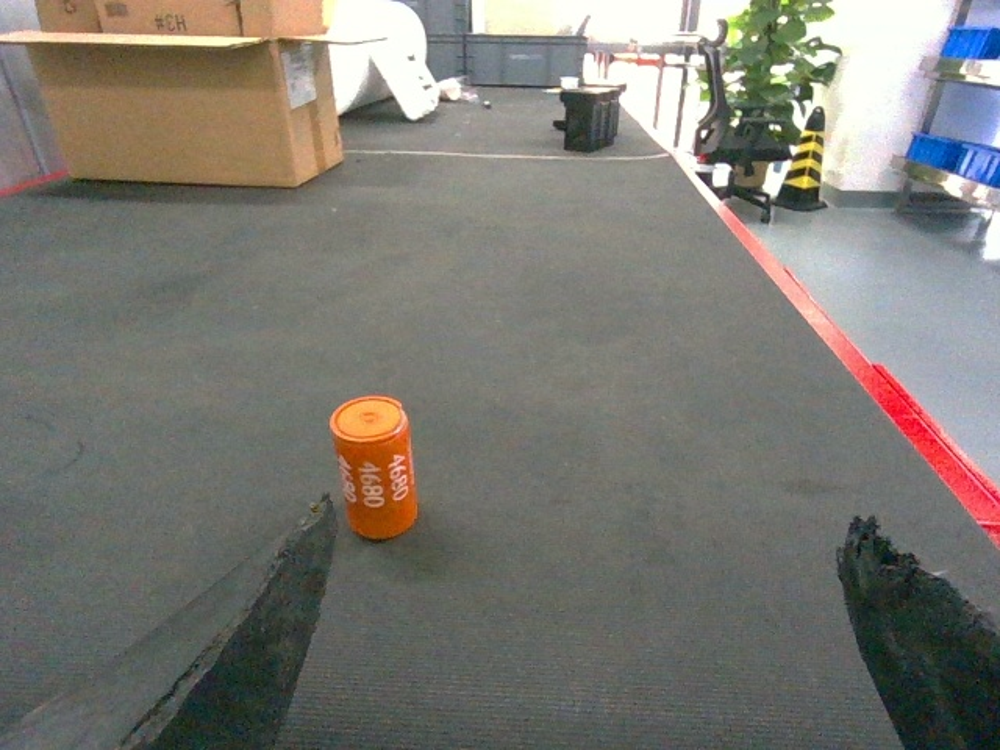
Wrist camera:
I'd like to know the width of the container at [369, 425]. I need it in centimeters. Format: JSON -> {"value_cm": 4.2}
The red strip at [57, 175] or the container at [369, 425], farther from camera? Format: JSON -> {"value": "red strip"}
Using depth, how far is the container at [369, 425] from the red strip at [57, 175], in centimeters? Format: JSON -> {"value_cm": 129.3}
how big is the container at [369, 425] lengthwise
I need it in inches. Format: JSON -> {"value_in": 3.6}
